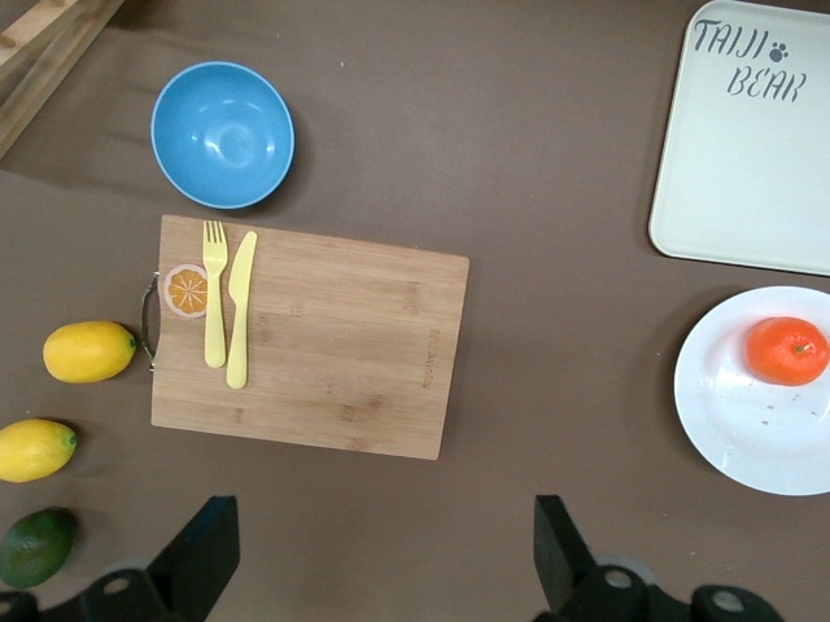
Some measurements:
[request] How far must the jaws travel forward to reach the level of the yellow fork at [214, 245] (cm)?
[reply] 37.3 centimetres
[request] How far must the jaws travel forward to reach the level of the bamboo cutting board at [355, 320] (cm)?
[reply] 39.0 centimetres
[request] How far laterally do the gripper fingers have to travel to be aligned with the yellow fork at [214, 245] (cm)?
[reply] left: 20.6 centimetres
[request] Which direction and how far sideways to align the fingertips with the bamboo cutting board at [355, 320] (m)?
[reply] left: 0.060 metres
